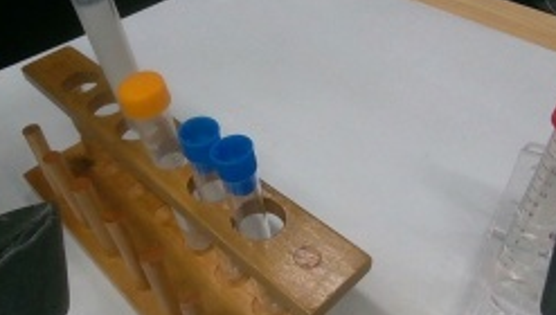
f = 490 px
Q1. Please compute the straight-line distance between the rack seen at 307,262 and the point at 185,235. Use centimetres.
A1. around 10.6 centimetres

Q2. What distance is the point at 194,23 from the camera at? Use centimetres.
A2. around 50.3 centimetres

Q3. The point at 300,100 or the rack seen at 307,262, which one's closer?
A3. the rack seen at 307,262

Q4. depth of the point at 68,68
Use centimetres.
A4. around 29.1 centimetres

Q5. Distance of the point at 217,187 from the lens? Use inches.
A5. around 8.0 inches

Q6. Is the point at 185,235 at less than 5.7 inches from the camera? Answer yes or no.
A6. no

